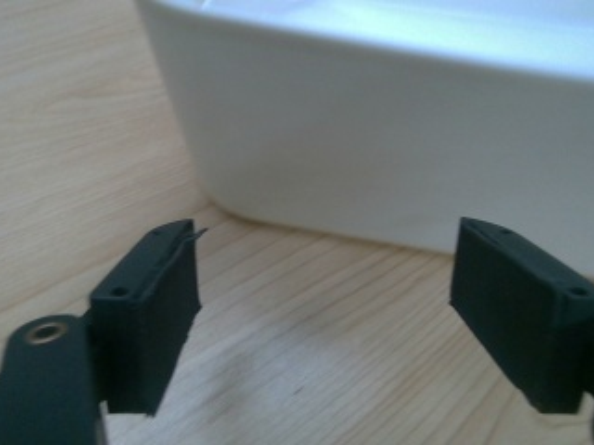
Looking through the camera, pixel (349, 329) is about six inches away.
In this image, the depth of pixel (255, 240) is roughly seven inches.
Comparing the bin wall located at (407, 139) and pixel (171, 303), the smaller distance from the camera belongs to pixel (171, 303).
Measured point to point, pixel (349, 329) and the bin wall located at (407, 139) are three inches apart.
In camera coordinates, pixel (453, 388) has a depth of five inches.
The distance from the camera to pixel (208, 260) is six inches.
